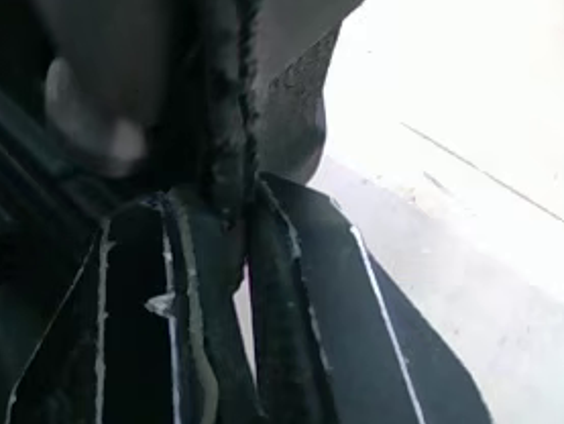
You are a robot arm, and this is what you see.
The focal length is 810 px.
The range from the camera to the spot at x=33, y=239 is 13.4 cm.
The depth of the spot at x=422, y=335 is 7.2 cm.
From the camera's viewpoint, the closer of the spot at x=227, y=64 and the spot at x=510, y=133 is the spot at x=227, y=64.
